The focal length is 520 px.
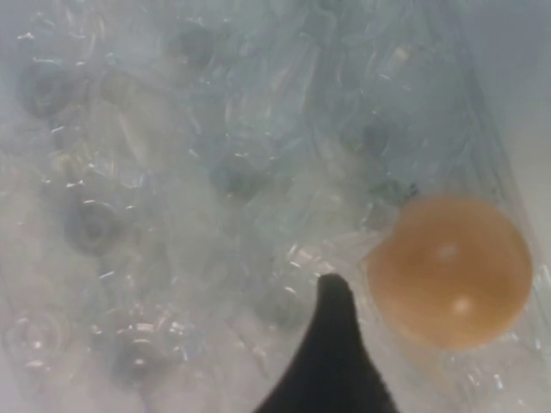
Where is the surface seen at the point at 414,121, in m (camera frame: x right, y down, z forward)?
(0.052, -0.033, 0.187)

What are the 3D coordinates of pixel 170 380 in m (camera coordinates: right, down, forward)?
(-0.034, 0.058, 0.180)

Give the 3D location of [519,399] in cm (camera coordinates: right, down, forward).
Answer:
(9.0, 6.8, 18.9)

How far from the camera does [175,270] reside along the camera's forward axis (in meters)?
0.184

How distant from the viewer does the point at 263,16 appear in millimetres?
189

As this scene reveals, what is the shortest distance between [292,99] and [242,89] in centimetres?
1.8

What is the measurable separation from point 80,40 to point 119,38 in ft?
0.045

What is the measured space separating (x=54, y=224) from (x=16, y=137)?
0.034 m

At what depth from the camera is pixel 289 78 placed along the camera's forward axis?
18.6 cm

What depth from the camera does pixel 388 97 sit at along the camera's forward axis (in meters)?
0.186

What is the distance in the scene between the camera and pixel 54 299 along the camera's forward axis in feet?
0.588

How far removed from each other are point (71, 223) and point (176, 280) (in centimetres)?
4.0

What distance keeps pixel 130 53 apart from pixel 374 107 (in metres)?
0.088

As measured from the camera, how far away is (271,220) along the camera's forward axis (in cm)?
18.5

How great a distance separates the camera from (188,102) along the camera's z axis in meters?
0.186

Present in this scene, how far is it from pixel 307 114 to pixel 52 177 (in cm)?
9.1

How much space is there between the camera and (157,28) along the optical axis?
186 millimetres

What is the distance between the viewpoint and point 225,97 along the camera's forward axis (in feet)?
0.612
